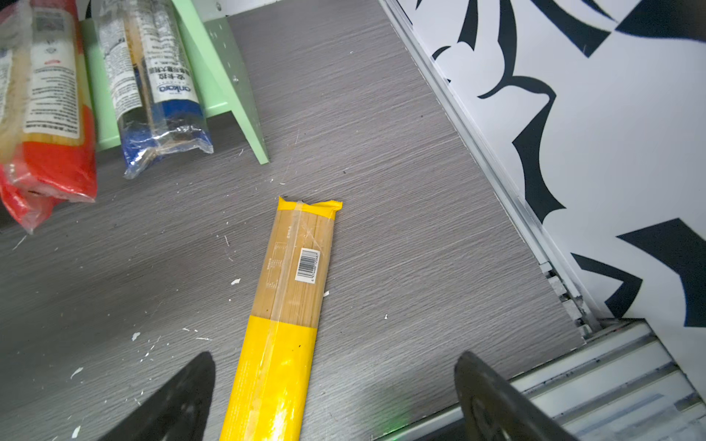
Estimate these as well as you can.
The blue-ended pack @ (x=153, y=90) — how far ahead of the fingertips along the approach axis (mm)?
The approach depth from the fingertips to the blue-ended pack @ (x=153, y=90) is about 201 millimeters.
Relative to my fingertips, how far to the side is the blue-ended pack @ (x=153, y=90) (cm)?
The side-to-side move that centers the gripper on the blue-ended pack @ (x=153, y=90) is 17.1 centimeters to the left.
